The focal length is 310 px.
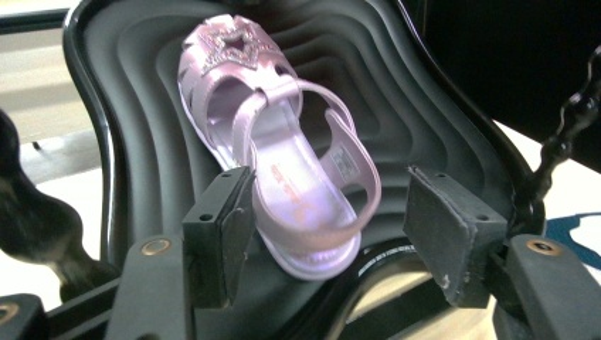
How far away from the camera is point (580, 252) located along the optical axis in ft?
0.81

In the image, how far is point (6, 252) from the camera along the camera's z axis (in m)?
0.07

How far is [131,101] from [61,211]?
0.508 feet

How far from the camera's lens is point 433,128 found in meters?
0.24

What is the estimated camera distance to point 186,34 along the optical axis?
0.784ft

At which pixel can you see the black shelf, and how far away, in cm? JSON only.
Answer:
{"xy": [418, 99], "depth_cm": 25.0}

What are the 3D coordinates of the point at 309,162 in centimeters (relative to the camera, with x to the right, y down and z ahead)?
(0.5, -0.5, 18.6)

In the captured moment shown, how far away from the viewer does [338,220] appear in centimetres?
17.4

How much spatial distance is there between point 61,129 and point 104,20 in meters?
1.42

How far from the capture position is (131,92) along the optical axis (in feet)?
0.69

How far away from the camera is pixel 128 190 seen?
0.18 metres

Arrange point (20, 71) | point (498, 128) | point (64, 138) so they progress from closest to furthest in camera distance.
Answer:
point (498, 128) < point (20, 71) < point (64, 138)

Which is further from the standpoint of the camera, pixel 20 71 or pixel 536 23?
pixel 20 71

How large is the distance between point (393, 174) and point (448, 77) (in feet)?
0.35

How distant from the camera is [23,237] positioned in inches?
2.85

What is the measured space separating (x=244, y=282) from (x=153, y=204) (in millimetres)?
71

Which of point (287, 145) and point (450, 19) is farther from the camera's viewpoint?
point (450, 19)

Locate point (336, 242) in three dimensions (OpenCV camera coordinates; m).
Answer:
(0.015, 0.031, 0.133)
